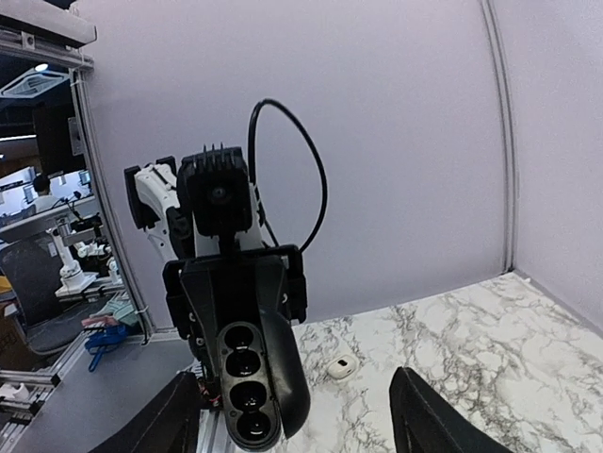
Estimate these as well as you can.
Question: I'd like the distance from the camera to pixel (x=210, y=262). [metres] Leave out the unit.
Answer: 0.21

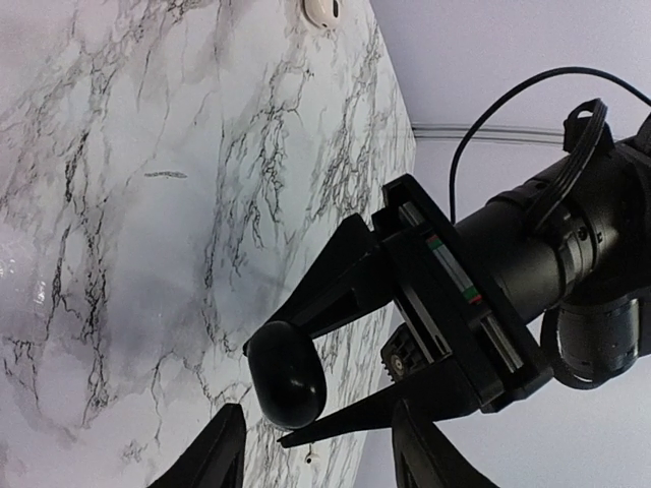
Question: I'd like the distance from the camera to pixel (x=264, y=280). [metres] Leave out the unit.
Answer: 0.26

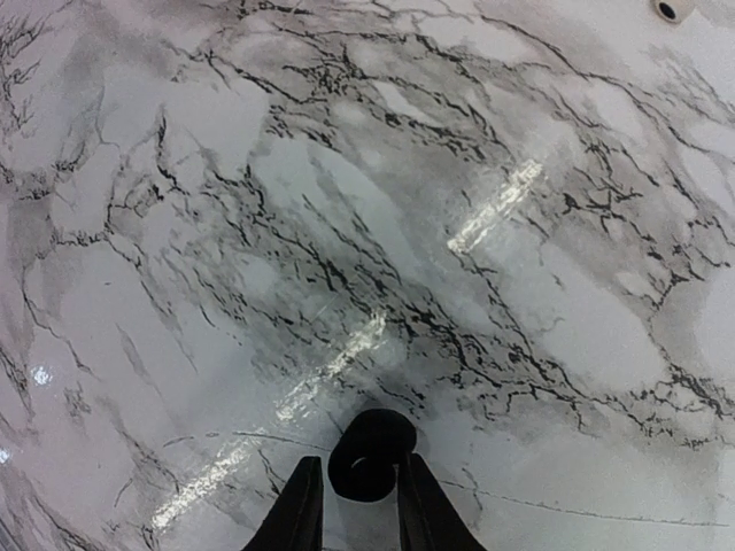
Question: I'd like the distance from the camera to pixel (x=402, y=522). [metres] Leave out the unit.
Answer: 0.10

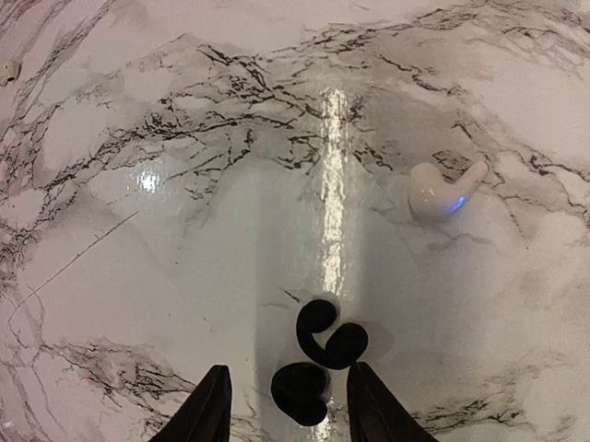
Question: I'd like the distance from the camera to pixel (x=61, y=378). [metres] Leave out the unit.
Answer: 0.15

